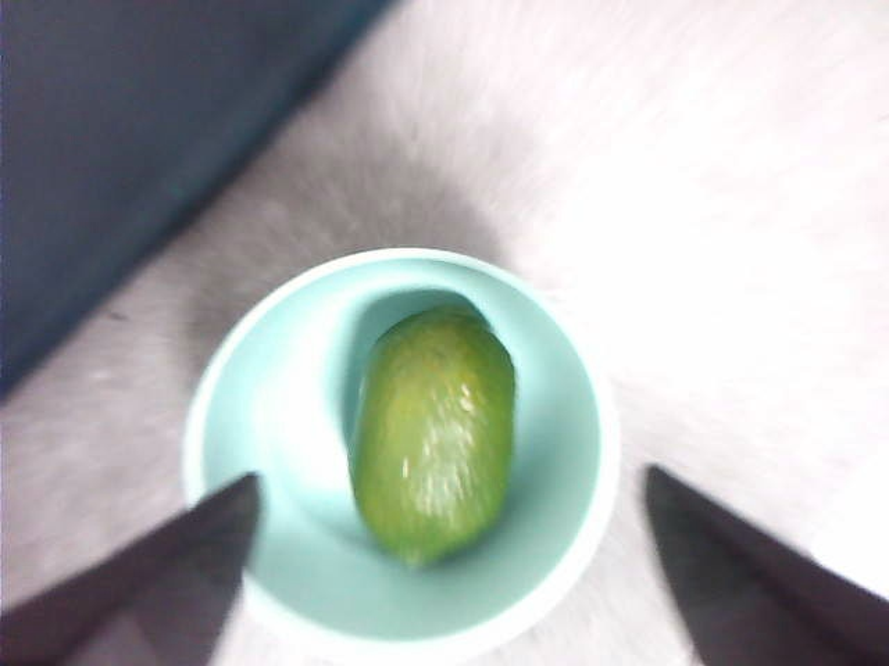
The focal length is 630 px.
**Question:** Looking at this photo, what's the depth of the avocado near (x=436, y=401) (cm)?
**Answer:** 18.8 centimeters

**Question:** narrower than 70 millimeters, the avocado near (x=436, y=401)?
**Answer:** yep

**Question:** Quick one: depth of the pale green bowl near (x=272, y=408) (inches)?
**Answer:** 9.1 inches

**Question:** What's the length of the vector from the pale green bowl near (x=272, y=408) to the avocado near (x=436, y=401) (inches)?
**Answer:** 3.0 inches

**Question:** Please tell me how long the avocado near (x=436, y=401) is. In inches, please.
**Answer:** 3.2 inches

